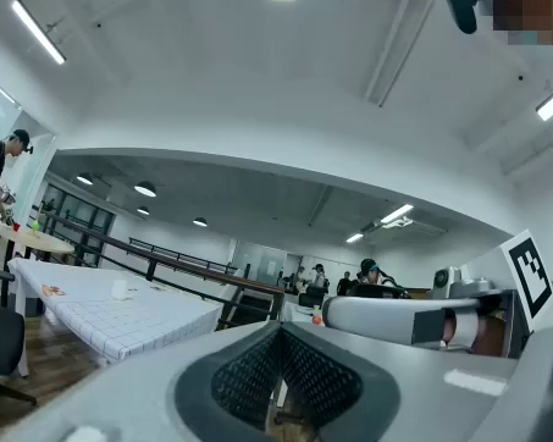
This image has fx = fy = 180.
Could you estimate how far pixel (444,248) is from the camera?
Approximately 3366 millimeters.
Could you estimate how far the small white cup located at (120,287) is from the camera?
Approximately 738 millimeters.
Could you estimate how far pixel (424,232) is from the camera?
Approximately 4117 millimeters.
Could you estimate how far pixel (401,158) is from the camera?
Approximately 1805 millimeters.
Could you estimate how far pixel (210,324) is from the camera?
Approximately 1114 millimeters.
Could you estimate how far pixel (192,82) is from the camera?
Approximately 2275 millimeters.
